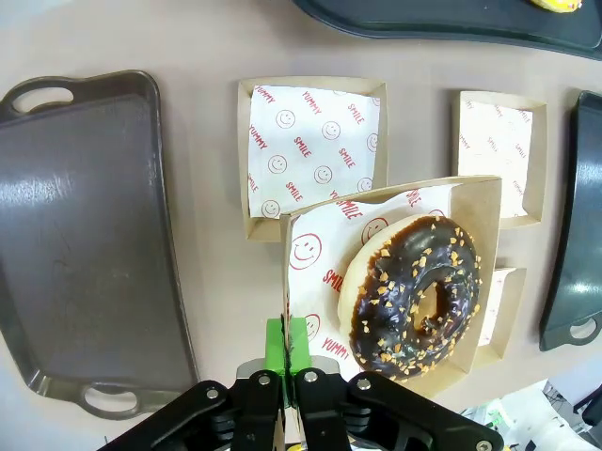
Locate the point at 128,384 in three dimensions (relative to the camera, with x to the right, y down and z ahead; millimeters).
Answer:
(-216, 198, 376)

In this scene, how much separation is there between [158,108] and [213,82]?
5.8 cm

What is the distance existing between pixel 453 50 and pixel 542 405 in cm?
76.1

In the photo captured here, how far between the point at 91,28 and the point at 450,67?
1.234 feet

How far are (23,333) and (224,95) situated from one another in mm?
399

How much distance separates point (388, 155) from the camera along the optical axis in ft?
1.082

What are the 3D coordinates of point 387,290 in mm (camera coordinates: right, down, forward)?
(40, 26, 145)

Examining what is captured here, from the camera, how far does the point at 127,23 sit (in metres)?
0.264

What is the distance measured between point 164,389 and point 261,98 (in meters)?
0.362

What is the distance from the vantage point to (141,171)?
306 millimetres

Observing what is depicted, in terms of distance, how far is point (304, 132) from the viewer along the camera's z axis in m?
0.314

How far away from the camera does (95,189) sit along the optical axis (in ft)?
0.997

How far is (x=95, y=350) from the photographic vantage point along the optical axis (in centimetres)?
35.6

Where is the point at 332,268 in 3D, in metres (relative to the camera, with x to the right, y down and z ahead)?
(0.017, 0.016, 0.149)

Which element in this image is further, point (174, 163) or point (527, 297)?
point (527, 297)

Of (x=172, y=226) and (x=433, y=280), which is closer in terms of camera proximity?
(x=433, y=280)

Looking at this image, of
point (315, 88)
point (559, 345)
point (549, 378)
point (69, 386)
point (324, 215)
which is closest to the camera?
point (324, 215)

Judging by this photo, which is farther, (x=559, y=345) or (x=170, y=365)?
(x=559, y=345)

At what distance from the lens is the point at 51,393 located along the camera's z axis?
360 mm

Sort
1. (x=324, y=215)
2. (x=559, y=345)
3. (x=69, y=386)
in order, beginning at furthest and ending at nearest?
(x=559, y=345), (x=69, y=386), (x=324, y=215)

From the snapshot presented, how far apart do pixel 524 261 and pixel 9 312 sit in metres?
0.694

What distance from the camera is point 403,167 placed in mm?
335

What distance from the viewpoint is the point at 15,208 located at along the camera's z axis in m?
0.295
